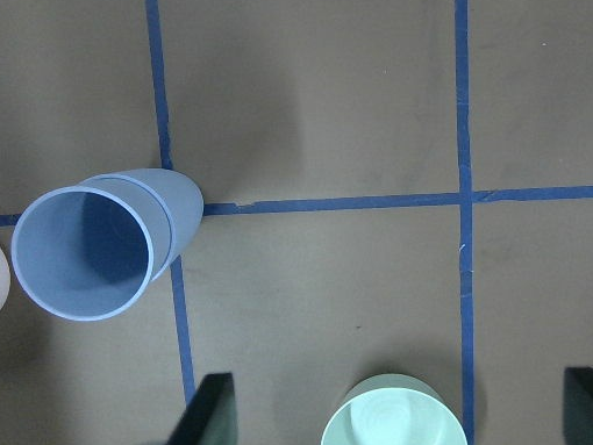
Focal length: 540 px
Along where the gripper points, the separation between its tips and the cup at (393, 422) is 30.6 centimeters.
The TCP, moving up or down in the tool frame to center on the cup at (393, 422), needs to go 18.2 centimeters down.
